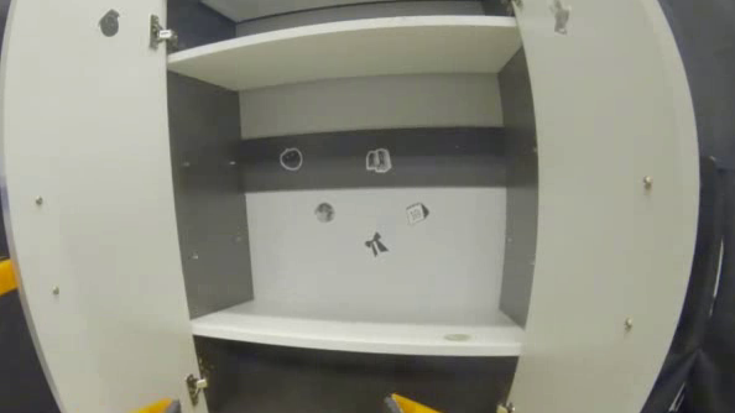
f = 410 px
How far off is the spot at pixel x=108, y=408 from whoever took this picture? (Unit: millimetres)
305 millimetres.
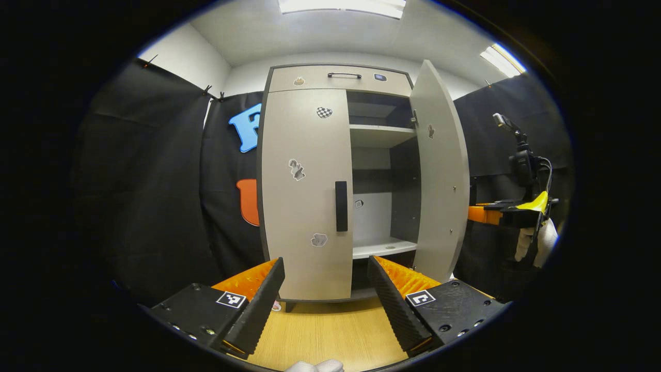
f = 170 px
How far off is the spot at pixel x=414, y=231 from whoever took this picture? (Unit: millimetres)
513 millimetres.
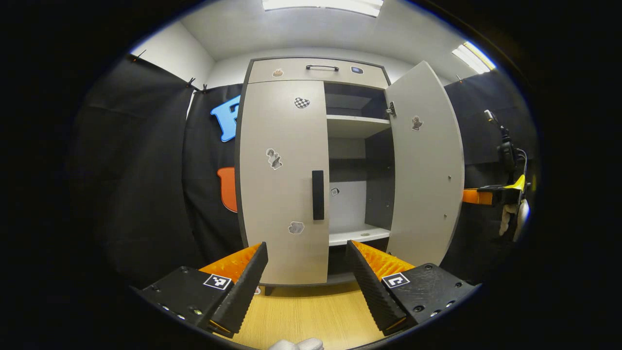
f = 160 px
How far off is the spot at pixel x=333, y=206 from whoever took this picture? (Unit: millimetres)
730 millimetres.
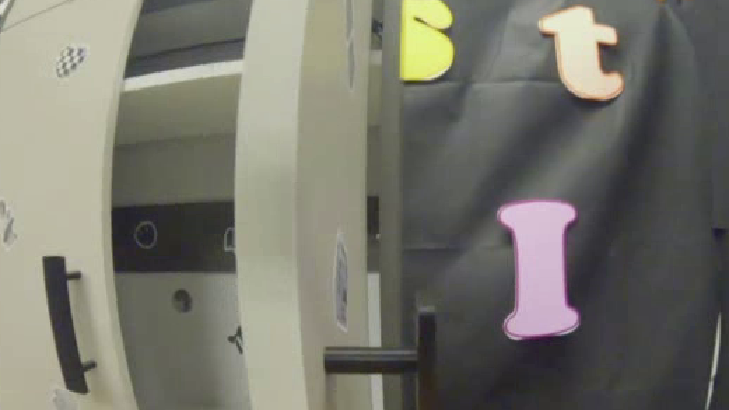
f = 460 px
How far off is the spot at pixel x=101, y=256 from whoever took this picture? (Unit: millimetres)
362 millimetres.
